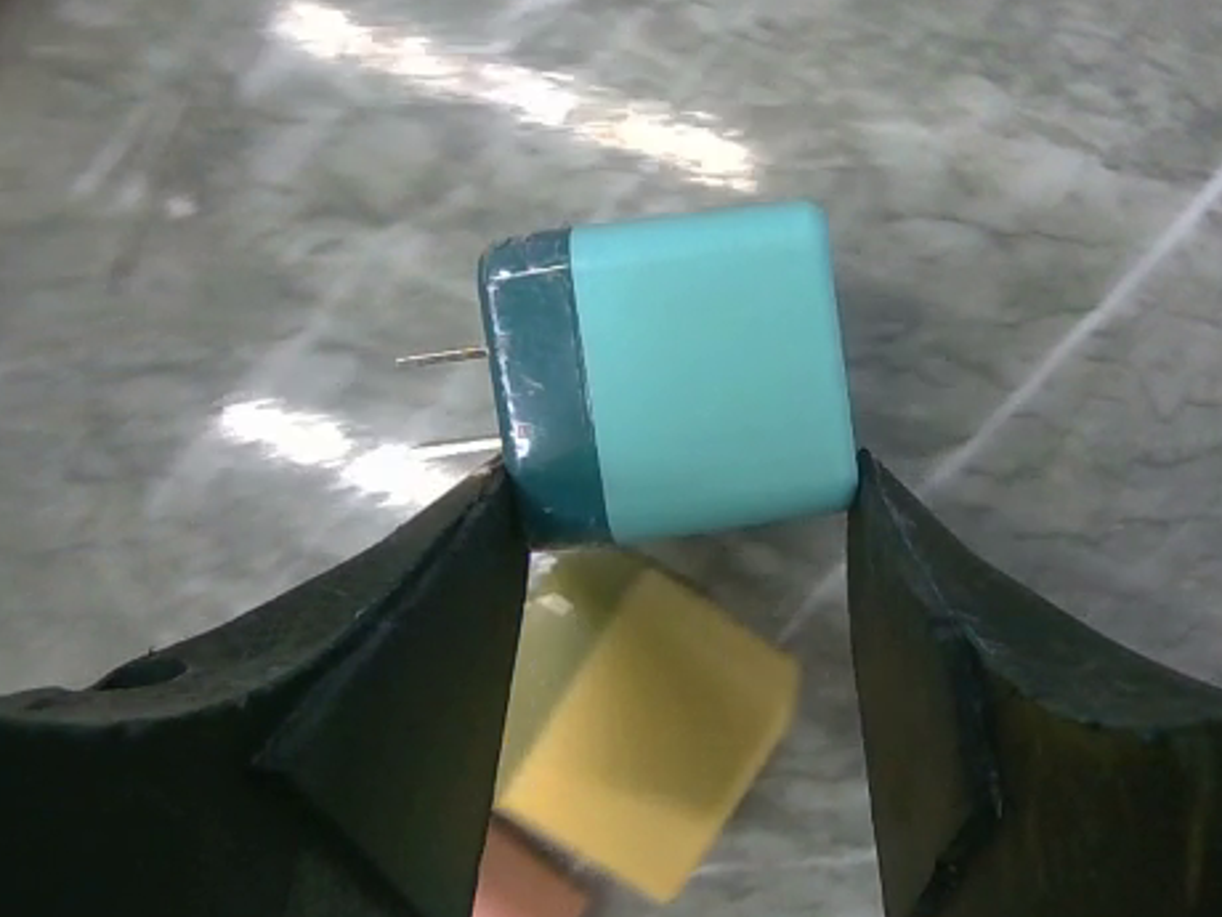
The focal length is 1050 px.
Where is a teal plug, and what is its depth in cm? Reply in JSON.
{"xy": [662, 349], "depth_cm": 12.9}
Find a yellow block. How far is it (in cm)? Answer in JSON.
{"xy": [668, 700], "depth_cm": 16.1}
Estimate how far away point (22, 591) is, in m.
0.208
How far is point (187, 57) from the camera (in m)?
0.199
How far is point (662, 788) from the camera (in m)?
0.161
